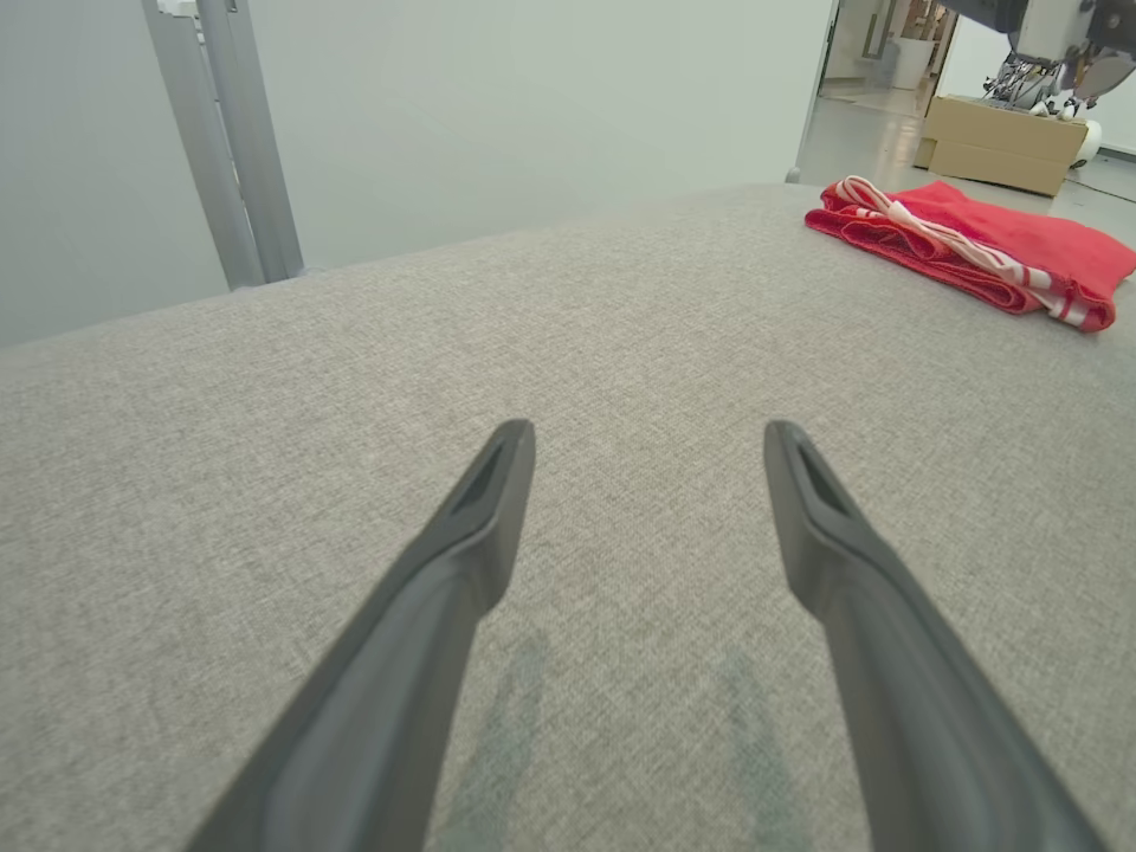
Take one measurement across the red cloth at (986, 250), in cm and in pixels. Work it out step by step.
Physical size ~ 19.1 cm
Edges: (823, 201), (1115, 289)
Size in pixels = sqrt((1115 - 823)**2 + (289 - 201)**2) = 305 px
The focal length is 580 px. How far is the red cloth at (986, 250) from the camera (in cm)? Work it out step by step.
Depth = focal length * physical size / size in pixels = 580 * 19.1 / 305 = 36.3 cm
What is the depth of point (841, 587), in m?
0.076
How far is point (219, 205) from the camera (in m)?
0.510
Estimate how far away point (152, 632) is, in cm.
12.2
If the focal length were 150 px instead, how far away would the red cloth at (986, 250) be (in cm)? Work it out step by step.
Depth = focal length * physical size / size in pixels = 150 * 19.1 / 305 = 9.4 cm
